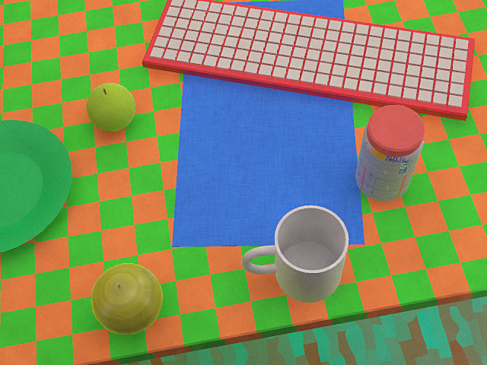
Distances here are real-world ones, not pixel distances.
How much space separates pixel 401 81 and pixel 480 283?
277mm

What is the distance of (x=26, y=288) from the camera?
2.451 ft

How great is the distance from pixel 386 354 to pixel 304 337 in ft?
0.567

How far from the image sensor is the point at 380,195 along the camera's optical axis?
0.759m

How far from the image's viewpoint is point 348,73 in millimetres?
851

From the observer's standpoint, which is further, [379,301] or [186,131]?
[186,131]

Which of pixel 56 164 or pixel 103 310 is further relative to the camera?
pixel 56 164

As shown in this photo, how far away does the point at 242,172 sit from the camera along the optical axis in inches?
31.71

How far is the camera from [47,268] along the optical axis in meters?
0.758

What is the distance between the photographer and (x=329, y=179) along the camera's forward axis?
79.5 cm

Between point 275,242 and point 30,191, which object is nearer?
point 275,242

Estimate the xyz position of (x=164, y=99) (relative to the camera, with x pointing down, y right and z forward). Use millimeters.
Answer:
(-112, -105, 868)

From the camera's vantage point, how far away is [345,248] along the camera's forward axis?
2.136 feet

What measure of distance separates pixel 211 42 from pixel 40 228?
1.110ft

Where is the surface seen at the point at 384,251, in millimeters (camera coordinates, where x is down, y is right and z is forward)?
(79, 163, 746)

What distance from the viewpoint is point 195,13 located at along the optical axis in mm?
917

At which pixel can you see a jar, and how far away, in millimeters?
(389, 152), 680 millimeters

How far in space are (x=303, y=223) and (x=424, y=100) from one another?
0.250 metres
